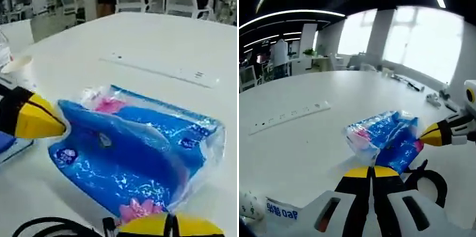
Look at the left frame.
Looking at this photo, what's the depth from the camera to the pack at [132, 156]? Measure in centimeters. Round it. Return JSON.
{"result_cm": 14}
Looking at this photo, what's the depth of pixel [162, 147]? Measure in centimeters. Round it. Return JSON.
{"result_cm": 13}
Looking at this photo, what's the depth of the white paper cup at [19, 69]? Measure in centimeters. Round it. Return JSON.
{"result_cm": 31}
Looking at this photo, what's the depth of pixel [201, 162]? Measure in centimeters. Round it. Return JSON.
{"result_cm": 12}
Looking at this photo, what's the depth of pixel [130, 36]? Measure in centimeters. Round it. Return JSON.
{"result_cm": 62}
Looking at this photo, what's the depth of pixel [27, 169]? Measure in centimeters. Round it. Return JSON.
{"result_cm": 24}
